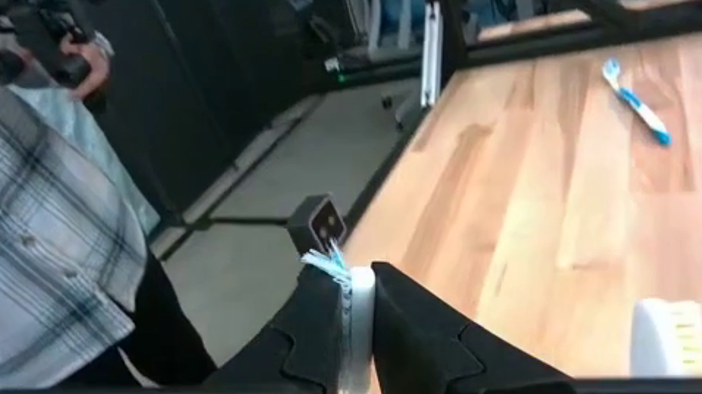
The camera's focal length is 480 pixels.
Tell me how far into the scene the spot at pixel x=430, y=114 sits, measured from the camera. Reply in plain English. About 0.65 m.
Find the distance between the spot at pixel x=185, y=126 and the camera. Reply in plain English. 2.57 m from the camera.
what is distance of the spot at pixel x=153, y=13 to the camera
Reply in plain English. About 2.37 m.
